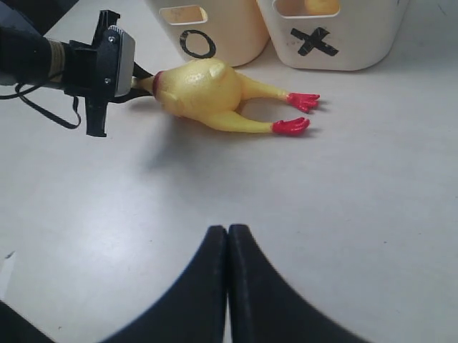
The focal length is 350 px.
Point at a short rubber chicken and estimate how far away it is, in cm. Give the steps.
Location: (204, 91)
Opposite edges: (213, 127), (233, 69)
Span in pixels = √((233 − 213)² + (127 − 69)²) = 61 px
Actual span ≈ 8.0 cm
Depth = focal length × actual span ÷ span in pixels = 350 × 8.0 ÷ 61 = 45.9 cm
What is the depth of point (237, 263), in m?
0.091
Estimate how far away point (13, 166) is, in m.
0.627
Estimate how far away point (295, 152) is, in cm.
42.7
